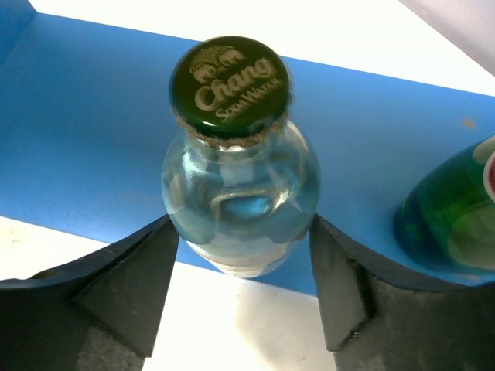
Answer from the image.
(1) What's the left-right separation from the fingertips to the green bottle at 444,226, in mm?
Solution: Estimate: 109 millimeters right.
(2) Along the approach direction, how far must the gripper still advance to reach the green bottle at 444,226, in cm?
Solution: Roughly 0.7 centimeters ahead of the tips.
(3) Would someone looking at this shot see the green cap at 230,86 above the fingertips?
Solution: Yes.
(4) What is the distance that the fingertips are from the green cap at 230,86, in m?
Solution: approx 0.090 meters
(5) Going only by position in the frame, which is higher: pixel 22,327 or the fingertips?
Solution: In the frame, the fingertips appear higher than pixel 22,327.
